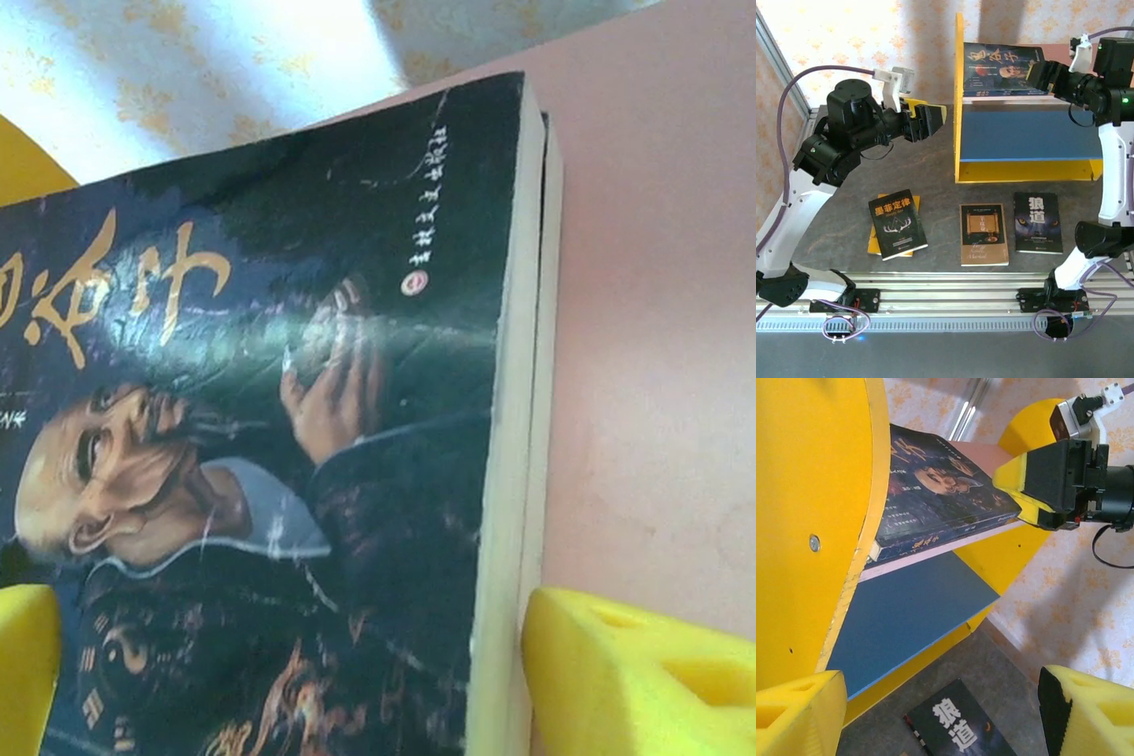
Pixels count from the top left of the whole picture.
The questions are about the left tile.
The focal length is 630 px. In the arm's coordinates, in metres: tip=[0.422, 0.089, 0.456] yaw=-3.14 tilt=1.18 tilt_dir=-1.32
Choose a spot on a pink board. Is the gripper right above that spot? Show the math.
Pink board: at (686, 320)
Where the gripper would land: (393, 667)
Error right in the image ≈ 0.069 m
Error up in the image ≈ 0.054 m
Image right, in the arm's axes = (cos(yaw), sin(yaw)) = (cos(-3.14), sin(-3.14)) = (-1.000, -0.002)
Image up, in the arm's axes = (-sin(yaw), cos(yaw)) = (0.002, -1.000)
Move = error right × image right + error up × image up = 0.069 × (-1.000, -0.002) + 0.054 × (0.002, -1.000) = (-0.069, -0.054) m
Target = tip + move = (0.422, 0.089) + (-0.069, -0.054) = (0.353, 0.035) m
Length of the move = √((-0.069)² + (-0.054)²) = 0.088 m
Lined up (within 0.02 m)? 0.088 ≥ 0.02, so no
